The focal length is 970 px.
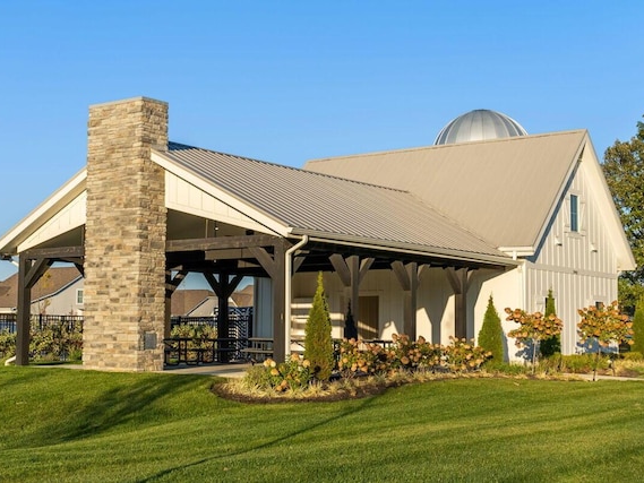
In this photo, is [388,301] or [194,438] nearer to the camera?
[194,438]

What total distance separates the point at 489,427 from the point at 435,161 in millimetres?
17254

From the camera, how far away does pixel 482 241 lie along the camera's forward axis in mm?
25350

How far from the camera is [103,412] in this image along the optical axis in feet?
52.7

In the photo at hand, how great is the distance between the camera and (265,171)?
23624 mm

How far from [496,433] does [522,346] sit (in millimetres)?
12570

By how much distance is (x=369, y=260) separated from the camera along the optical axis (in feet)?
66.4

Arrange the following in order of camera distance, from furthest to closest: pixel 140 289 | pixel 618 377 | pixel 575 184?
pixel 575 184 > pixel 618 377 > pixel 140 289

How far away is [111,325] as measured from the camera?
20.3 m

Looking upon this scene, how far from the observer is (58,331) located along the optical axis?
2768 centimetres

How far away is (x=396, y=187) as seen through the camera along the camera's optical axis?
2973 centimetres

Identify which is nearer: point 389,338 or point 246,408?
point 246,408

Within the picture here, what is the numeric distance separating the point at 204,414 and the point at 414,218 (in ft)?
34.6

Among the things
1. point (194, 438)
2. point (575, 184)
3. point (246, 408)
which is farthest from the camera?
point (575, 184)

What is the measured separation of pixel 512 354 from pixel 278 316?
9165 mm

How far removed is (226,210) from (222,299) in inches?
278

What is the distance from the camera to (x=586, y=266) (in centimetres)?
2942

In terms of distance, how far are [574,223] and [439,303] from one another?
18.2 ft

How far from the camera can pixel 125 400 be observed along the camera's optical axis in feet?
55.0

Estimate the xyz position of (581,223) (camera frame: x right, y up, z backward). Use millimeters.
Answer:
(7717, 539, -28941)

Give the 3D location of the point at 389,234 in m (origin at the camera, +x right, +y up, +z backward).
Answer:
(1.48, 0.15, -21.19)

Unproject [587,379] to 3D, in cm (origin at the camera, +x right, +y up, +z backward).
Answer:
(606, -315, -2214)

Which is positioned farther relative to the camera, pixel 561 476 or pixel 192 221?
pixel 192 221
